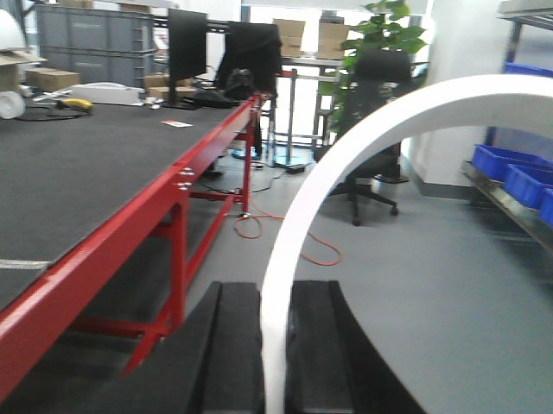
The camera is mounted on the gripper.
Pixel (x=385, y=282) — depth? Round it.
Somewhere near 7 feet.
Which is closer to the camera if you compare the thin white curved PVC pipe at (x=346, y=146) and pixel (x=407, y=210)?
Pretty sure it's the thin white curved PVC pipe at (x=346, y=146).
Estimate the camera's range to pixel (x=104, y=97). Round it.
Roughly 7 feet from the viewpoint.
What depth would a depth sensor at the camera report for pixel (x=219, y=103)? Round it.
7 feet or so.
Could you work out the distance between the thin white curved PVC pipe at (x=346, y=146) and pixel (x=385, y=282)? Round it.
Looks like 7 feet.
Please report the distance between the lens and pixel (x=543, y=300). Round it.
7 feet or so.
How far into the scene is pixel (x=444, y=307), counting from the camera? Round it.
It's roughly 7 feet from the lens.
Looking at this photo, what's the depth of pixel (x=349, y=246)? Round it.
About 8 feet from the camera.
